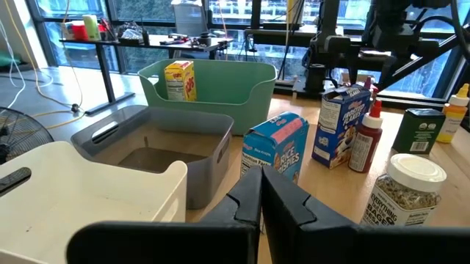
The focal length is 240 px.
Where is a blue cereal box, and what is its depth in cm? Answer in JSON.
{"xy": [345, 101], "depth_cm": 34.6}
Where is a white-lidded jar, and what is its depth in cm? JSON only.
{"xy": [405, 198], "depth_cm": 21.7}
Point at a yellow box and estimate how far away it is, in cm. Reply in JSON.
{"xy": [180, 70], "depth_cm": 48.2}
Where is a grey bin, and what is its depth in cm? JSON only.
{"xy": [145, 136], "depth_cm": 43.8}
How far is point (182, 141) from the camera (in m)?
0.440
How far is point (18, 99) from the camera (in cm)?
284.5
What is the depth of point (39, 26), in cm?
356.1
